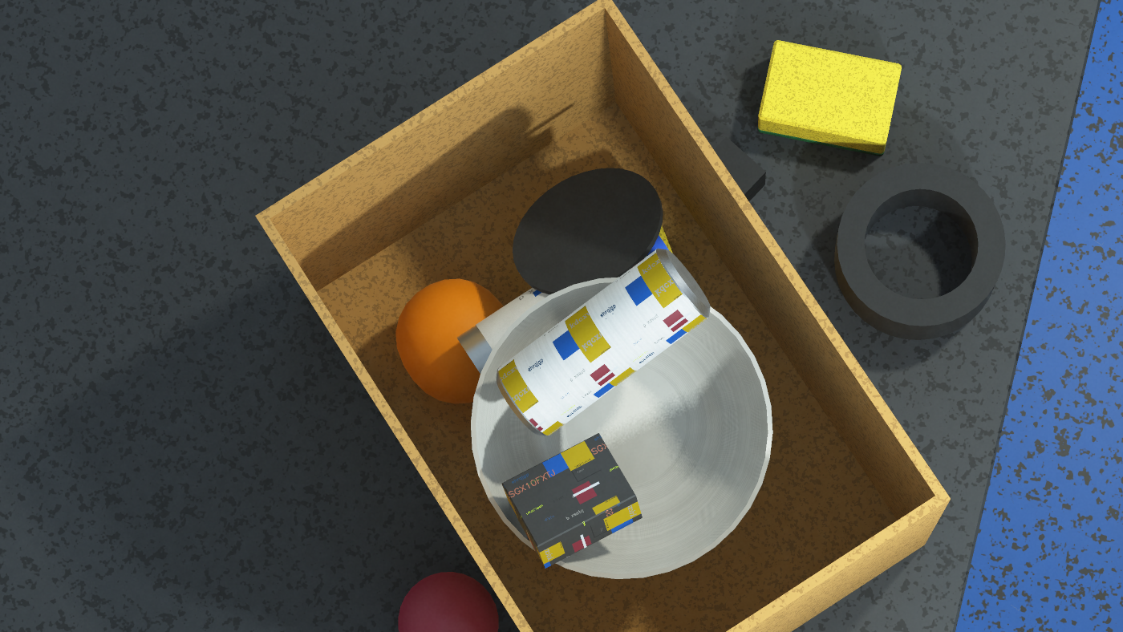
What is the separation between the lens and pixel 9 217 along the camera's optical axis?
6.732 feet

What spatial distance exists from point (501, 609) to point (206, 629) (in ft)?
0.659

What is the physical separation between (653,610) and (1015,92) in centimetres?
43.9

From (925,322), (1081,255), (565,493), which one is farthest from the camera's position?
(1081,255)

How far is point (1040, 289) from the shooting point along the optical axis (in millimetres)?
2855

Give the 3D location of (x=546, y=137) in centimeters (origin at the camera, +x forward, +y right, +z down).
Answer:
(202.0, -1.0, -12.3)

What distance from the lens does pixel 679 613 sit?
1969 mm

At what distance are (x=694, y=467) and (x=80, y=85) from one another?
528mm

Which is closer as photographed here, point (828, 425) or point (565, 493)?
point (565, 493)

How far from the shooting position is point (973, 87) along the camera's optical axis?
2036 mm

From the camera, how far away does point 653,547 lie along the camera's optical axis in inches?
73.59

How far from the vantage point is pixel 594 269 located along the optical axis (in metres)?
1.883

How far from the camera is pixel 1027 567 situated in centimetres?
280.1

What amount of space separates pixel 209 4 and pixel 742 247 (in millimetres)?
446

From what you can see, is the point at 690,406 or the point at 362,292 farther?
the point at 362,292

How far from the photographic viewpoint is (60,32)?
81.79 inches

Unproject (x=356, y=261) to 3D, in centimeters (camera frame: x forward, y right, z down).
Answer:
(201.6, -14.1, -3.8)

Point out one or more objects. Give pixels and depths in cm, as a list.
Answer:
- coaster (587, 229): 190.9 cm
- box (572, 500): 182.1 cm
